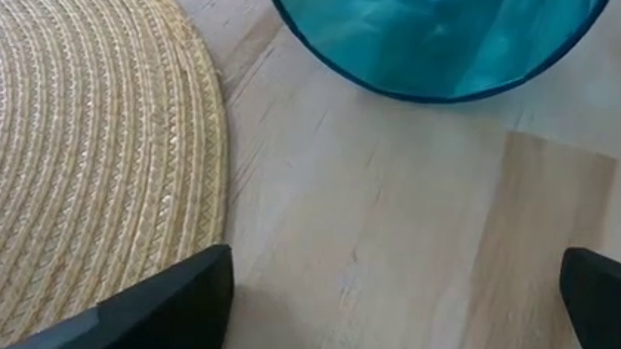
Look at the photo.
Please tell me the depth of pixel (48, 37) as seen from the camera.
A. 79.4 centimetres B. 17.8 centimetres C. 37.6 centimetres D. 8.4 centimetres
B. 17.8 centimetres
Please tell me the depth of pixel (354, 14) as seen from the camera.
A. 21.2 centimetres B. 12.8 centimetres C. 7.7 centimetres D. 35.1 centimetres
B. 12.8 centimetres
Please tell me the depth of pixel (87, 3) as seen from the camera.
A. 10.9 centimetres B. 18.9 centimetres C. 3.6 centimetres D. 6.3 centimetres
B. 18.9 centimetres
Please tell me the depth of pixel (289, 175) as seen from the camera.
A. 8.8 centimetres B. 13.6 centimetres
B. 13.6 centimetres
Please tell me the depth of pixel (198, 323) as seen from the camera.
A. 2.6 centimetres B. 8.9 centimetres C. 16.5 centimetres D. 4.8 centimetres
B. 8.9 centimetres
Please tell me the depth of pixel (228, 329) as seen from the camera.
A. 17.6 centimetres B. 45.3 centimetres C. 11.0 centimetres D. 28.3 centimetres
C. 11.0 centimetres
